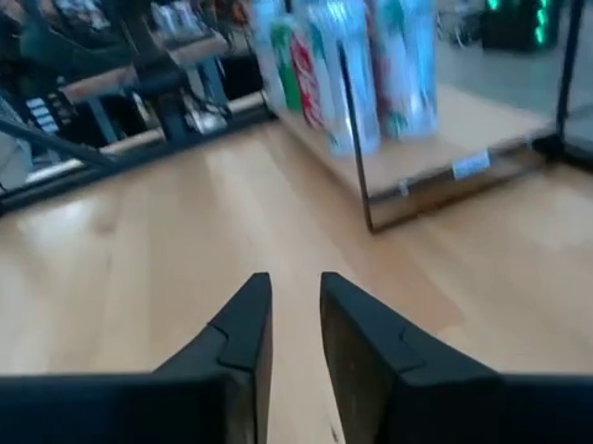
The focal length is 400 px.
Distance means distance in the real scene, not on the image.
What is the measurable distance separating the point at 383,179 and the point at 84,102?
7.237 feet

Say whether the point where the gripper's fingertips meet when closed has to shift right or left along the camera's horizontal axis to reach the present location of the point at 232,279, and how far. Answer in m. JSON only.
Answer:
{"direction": "left", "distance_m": 0.062}

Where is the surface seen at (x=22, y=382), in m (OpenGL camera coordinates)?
(-0.024, -0.014, -0.033)

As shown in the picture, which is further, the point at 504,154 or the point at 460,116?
the point at 460,116

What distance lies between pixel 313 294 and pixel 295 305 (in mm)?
18

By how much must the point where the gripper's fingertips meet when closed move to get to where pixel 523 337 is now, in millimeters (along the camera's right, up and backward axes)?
(147, -57, -165)

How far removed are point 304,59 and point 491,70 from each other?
10.747 ft

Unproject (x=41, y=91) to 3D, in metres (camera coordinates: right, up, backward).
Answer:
(-1.468, 0.751, -2.163)

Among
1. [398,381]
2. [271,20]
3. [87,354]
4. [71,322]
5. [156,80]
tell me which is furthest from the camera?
[156,80]

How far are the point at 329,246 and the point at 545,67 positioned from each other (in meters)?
3.36

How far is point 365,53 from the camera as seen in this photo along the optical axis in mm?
378

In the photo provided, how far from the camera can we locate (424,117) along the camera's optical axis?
43.1cm

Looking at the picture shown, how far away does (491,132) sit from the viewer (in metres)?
0.41

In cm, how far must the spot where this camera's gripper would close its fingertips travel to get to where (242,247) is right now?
31.8

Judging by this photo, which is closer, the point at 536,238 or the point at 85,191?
the point at 536,238

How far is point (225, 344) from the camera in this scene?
6.5 cm

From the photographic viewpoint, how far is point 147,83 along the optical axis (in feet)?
2.06

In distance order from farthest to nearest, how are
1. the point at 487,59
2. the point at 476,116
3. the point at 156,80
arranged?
the point at 487,59
the point at 156,80
the point at 476,116

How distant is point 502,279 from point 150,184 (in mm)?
497

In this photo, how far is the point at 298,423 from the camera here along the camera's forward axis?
0.25 m

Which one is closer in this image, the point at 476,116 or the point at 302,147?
the point at 476,116

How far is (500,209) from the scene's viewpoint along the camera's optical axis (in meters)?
0.39

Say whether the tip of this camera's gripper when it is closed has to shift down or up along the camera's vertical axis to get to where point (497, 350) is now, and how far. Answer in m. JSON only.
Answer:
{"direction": "down", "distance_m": 0.065}

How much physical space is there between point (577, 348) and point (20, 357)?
1.452 ft

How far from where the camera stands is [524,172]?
42.6cm

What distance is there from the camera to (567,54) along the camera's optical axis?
0.37 metres

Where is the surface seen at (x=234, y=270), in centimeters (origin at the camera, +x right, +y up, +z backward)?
(-6.2, -4.8, -39.4)
